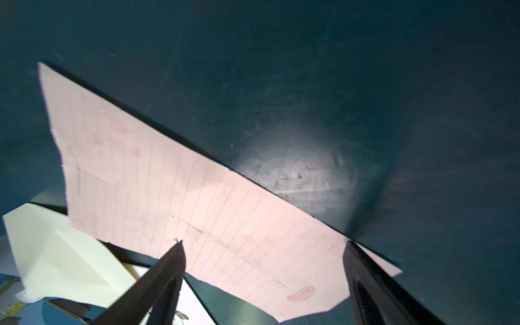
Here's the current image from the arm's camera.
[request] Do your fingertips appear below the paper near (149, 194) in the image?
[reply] Yes
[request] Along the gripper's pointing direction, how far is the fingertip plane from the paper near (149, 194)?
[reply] 39 mm
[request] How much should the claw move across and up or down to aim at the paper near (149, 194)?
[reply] Left: 79 mm, up: 5 mm
